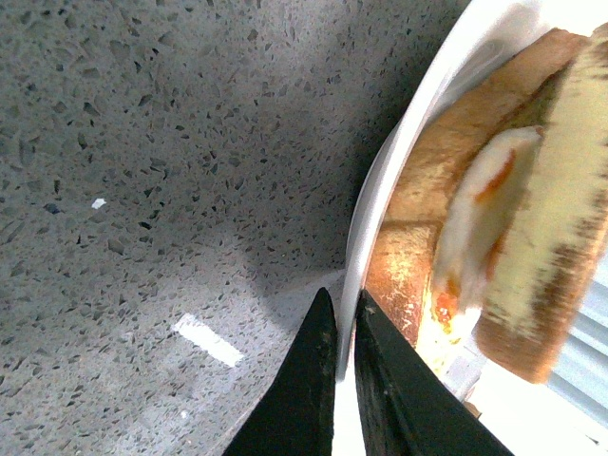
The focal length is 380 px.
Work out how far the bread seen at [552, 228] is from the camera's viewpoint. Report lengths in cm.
About 10.1 cm.
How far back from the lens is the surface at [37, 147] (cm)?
About 6.5 cm.
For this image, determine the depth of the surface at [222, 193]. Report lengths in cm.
About 9.7 cm.
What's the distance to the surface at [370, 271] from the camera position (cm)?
About 11.2 cm.
